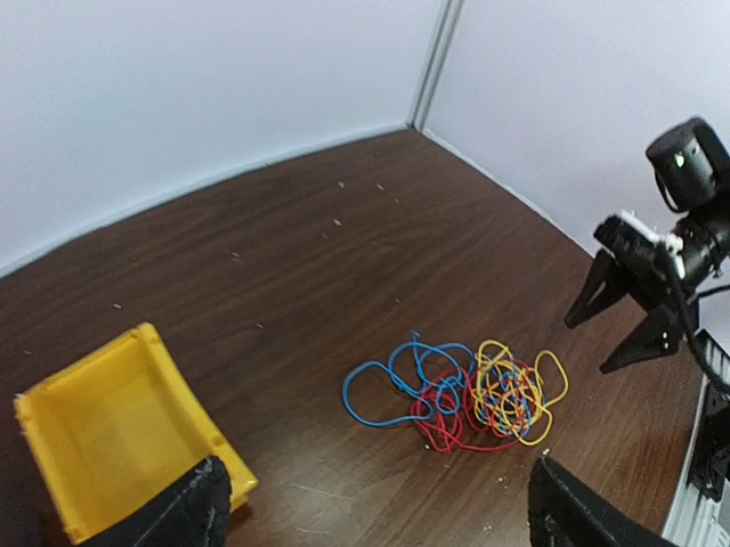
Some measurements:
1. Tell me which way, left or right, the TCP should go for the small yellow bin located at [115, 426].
left
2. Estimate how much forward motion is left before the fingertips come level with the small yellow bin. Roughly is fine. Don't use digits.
one hundred seventeen millimetres
